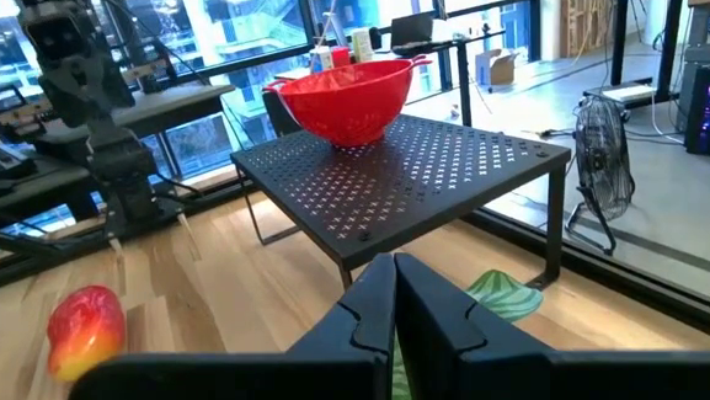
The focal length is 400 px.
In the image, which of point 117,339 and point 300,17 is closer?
point 117,339

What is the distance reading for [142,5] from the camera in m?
3.13

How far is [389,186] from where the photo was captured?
0.32 m

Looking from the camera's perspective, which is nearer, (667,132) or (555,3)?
(667,132)

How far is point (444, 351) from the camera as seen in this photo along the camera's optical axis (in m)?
0.06

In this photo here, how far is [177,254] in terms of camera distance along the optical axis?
0.59 m

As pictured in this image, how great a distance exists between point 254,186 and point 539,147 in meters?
0.54

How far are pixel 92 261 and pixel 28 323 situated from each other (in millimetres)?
136

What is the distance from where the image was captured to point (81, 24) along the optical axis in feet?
1.40

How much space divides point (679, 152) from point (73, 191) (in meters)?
2.93

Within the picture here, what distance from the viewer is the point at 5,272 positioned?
1.975 ft

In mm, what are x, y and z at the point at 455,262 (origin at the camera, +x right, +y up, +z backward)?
(112, -69, -439)

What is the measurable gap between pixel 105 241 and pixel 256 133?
3.23m

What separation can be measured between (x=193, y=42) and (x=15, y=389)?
346.4 centimetres

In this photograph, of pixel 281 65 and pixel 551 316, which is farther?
pixel 281 65

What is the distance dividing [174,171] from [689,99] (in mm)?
3713

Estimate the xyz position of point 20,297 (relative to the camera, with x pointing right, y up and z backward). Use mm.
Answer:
(-468, -136, -558)

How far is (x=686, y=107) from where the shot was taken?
2363 mm

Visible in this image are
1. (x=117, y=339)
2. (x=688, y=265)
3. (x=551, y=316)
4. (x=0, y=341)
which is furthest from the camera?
(x=688, y=265)

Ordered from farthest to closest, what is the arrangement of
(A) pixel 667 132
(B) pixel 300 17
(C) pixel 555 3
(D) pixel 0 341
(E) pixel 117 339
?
(C) pixel 555 3
(B) pixel 300 17
(A) pixel 667 132
(D) pixel 0 341
(E) pixel 117 339

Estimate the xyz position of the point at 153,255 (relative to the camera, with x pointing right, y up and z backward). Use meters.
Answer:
(-0.301, -0.083, -0.597)

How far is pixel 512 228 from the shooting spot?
0.45m

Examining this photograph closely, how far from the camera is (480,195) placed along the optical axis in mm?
285
